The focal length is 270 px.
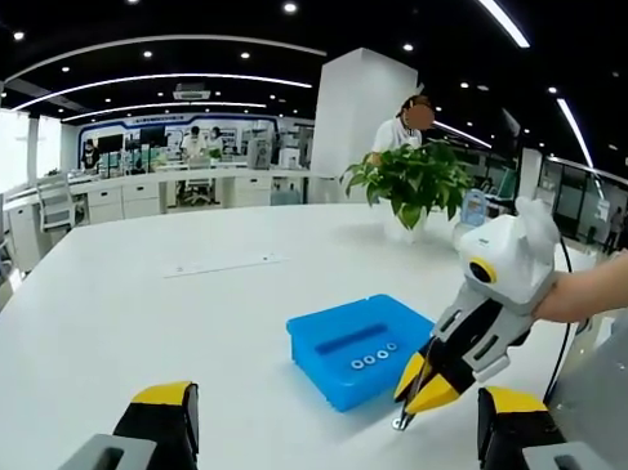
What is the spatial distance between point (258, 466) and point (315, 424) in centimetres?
7.6

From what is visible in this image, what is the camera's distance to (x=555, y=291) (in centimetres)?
15.7

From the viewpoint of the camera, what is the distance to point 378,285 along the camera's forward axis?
0.533 meters

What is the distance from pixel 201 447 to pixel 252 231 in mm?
683

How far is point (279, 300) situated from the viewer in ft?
1.494

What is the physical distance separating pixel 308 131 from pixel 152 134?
3081 millimetres

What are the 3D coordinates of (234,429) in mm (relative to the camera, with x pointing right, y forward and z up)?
(-84, 208, -187)

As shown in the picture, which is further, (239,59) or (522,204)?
(239,59)

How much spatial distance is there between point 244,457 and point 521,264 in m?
0.281

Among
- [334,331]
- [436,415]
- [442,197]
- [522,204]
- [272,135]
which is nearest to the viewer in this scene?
[522,204]

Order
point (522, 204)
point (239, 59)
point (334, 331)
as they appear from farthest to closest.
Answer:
point (239, 59) → point (334, 331) → point (522, 204)

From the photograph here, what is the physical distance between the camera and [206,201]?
4521 millimetres

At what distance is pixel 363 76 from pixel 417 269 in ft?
9.485

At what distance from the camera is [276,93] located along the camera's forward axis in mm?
5174

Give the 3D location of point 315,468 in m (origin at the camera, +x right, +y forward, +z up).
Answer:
(-0.005, 0.173, -0.203)

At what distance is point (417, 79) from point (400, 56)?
1.304ft

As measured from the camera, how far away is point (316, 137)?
3580 mm

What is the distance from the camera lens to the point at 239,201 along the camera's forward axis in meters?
2.672

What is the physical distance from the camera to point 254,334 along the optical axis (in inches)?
14.20

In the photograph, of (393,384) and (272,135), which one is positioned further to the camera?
(272,135)

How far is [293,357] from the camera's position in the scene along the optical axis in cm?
31.0

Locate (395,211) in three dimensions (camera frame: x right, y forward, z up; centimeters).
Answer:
(23.1, 75.2, 6.8)
